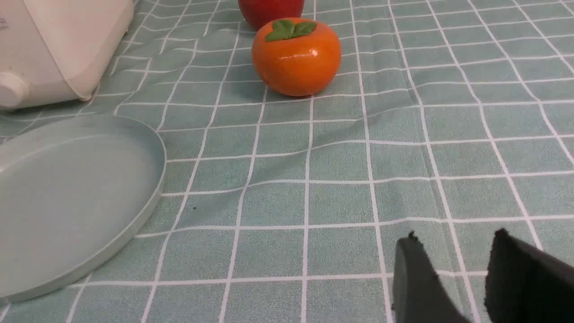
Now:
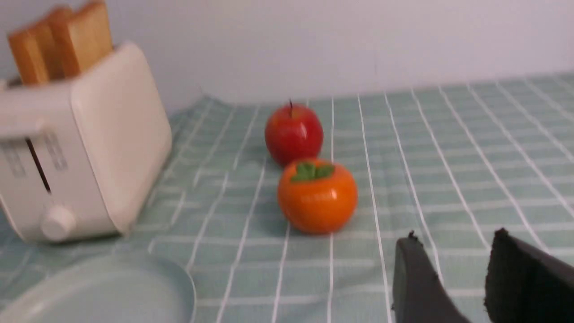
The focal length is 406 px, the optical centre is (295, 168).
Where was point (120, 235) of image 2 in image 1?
[82, 101]
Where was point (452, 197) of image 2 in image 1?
[443, 54]
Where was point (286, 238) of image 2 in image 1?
[263, 100]
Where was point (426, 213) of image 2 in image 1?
[414, 71]
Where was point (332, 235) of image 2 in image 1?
[312, 95]
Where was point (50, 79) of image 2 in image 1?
out of view
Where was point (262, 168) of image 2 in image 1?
[236, 35]
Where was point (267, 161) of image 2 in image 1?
[242, 26]
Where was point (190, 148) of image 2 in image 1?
[156, 16]
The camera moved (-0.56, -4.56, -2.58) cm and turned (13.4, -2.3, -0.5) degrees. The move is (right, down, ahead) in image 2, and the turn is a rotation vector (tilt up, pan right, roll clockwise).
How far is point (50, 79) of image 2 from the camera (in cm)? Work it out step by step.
Match in image 1: out of view, so can't triangulate
Depth: about 43.8 cm
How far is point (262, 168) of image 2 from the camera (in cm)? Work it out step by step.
Match in image 1: (236, 35)
Lens distortion: small
Without the rotation = (236, 35) rotated by (-13.4, 2.3, 0.5) degrees = (256, 134)
Parallax in y = 134 - 168 = -34 px
Pixels from centre = 134 - 168 = -34 px
Depth = (focal length * move down - pixels from centre * move ahead) / parallax = (406 * (-4.56) - (-34) * (-2.58)) / (-34) = (-1851.36 - 87.72) / (-34) = -1939.08 / (-34) = 57.0 cm
